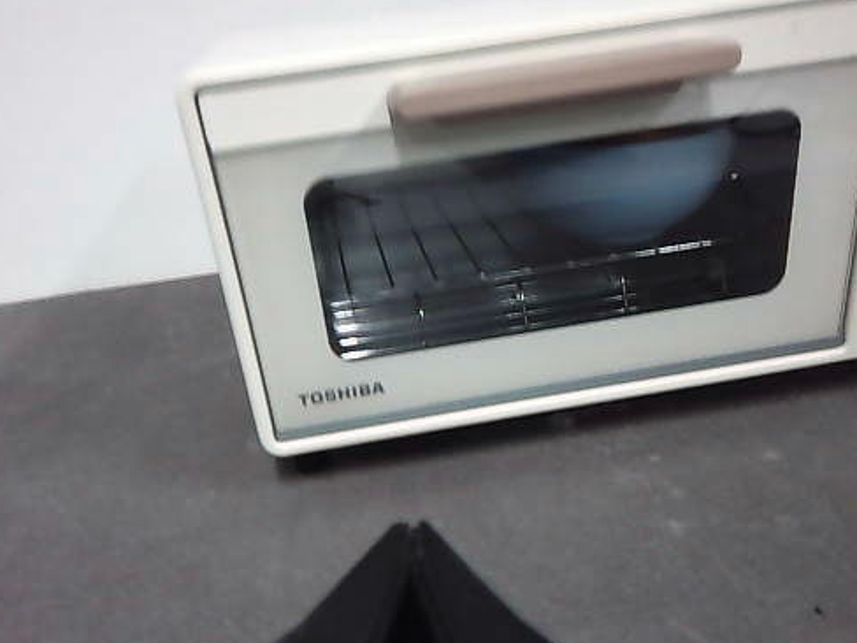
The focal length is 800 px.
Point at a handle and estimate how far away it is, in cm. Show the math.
Pixel: (578, 78)
Opposite edges: (388, 106), (739, 53)
Span in the image = √((739 − 388)² + (106 − 53)²) = 355 px
Physical span ≈ 13.6 cm
Distance from the camera = focal length × physical span ÷ span in the image = 800 × 13.6 ÷ 355 = 30.6 cm
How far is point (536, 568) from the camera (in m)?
0.337
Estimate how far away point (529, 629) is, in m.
0.092
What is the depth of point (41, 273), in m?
0.712
